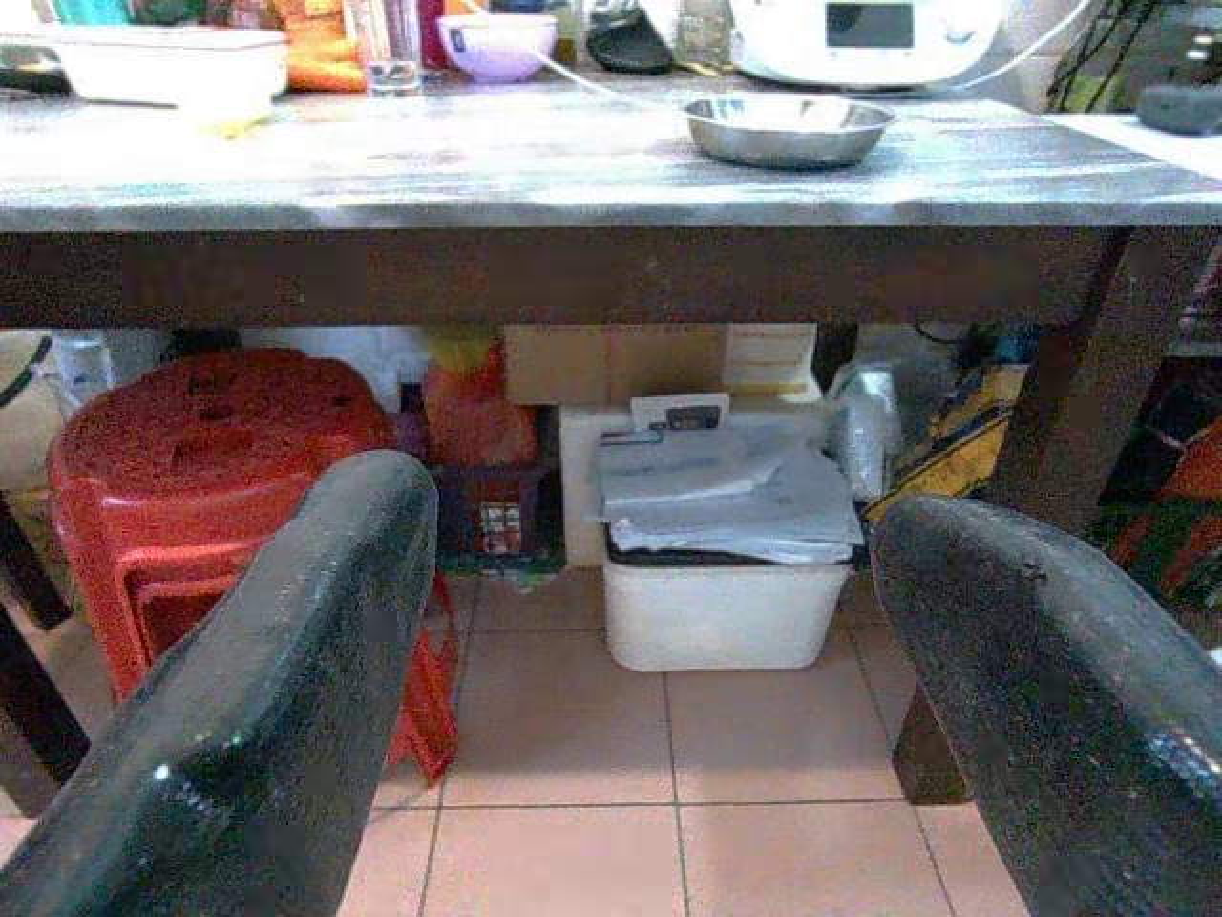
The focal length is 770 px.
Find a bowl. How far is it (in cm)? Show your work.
Pixel: (493, 48)
Edges: (445, 48), (550, 48)
Apparent size = 550 - 445 = 105 px
Real size ≈ 11.9 cm
Depth = focal length × real size / apparent size = 770 × 11.9 / 105 = 87.3 cm
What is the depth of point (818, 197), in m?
0.474
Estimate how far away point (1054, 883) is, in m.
0.070
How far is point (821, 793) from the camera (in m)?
0.935
